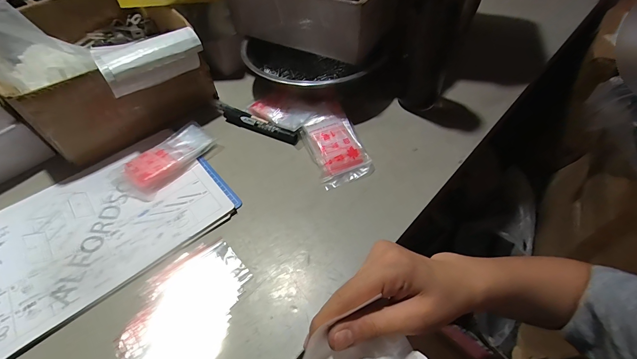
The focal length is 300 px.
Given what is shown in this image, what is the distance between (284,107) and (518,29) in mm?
612

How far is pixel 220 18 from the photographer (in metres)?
0.575

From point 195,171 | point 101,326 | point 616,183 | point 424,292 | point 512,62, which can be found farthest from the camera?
point 512,62

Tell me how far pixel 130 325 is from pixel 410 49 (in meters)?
0.494

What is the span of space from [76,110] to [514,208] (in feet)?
3.251

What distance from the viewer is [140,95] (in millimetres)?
456

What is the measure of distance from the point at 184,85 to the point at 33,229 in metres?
0.286

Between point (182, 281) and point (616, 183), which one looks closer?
point (182, 281)

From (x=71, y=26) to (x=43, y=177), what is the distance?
359 mm

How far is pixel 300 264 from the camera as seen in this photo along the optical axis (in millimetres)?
328

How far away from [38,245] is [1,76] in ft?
0.763

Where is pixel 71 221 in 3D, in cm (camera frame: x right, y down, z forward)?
(-31.5, 5.3, 38.1)

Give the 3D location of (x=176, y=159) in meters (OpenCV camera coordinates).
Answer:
(-0.199, -0.028, 0.419)

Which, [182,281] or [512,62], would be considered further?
[512,62]

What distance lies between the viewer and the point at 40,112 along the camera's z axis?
1.228 feet

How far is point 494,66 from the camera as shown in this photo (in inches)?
34.16

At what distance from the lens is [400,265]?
21.8 centimetres

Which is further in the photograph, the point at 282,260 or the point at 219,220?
the point at 219,220

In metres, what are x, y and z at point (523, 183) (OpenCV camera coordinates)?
(0.561, 0.012, 0.817)

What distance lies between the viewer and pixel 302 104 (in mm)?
479

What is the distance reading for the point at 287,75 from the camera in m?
0.547

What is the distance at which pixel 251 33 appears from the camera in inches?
20.99

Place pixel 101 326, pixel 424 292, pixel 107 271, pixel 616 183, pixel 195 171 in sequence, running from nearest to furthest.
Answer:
pixel 424 292 → pixel 101 326 → pixel 107 271 → pixel 195 171 → pixel 616 183
